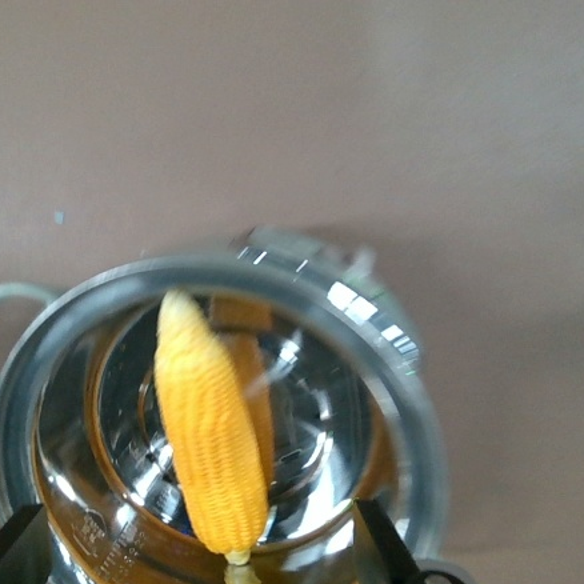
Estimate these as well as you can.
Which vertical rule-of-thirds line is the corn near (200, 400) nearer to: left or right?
left

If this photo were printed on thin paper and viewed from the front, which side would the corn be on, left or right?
left

